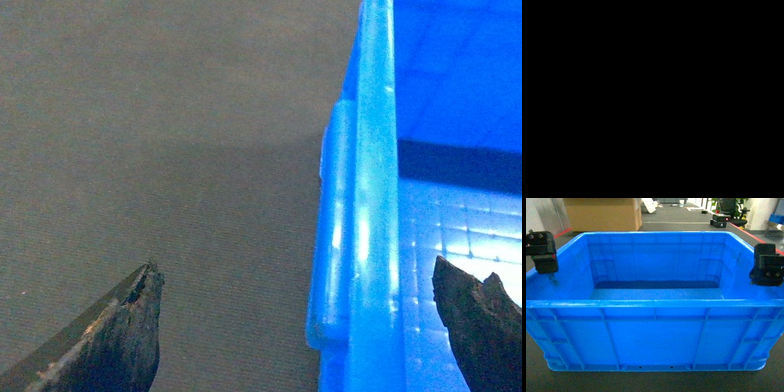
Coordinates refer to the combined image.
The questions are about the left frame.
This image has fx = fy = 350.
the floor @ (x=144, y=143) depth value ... 337 millimeters
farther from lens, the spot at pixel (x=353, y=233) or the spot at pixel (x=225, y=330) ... the spot at pixel (x=225, y=330)
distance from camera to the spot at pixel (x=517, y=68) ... 237 millimeters
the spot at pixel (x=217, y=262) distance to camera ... 274 millimeters
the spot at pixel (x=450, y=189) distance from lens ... 299 millimeters
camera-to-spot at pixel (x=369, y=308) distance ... 90 millimeters
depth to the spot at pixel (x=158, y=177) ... 316 millimeters
